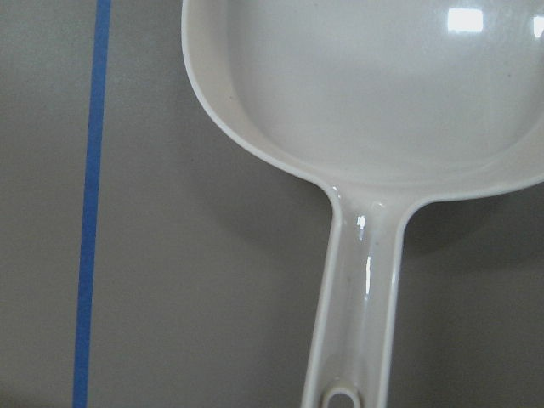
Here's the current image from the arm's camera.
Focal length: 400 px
point 162,161 depth (centimetres) = 25
more remote of point 324,359 and point 374,39 = point 374,39
depth at point 126,245 (centimetres) = 25
point 203,388 range from camera (centimetres) = 24
dist point 374,39 to point 203,388 (centimetres) = 23
